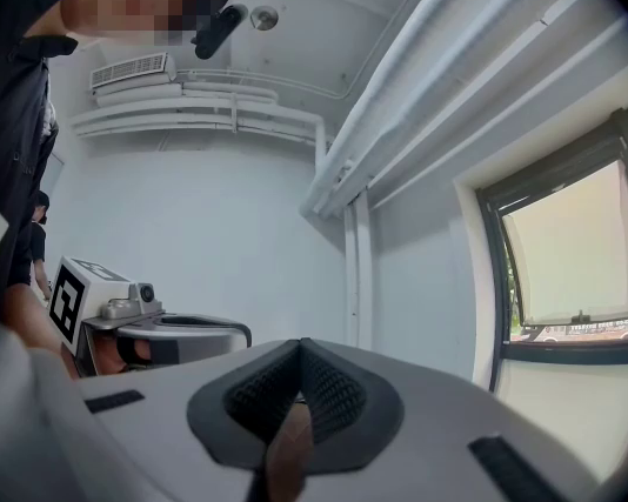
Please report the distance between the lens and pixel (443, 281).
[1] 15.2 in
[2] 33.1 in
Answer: 2
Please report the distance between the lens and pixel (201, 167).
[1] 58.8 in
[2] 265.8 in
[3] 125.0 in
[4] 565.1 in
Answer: 1
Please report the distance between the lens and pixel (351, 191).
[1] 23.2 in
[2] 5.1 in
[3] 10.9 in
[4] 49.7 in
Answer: 4
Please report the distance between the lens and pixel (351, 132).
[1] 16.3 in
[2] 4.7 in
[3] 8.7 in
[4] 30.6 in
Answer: 4
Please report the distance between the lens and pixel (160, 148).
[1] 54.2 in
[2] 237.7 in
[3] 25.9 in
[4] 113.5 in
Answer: 1
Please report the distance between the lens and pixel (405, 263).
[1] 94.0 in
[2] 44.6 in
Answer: 2
